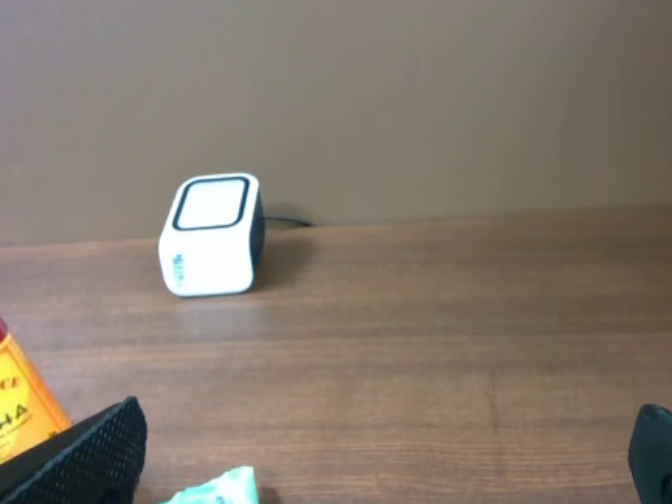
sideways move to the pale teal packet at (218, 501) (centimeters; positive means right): -9
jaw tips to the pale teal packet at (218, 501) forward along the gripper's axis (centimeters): 10
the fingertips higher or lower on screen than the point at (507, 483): higher
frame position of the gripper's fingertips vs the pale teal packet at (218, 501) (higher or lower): higher
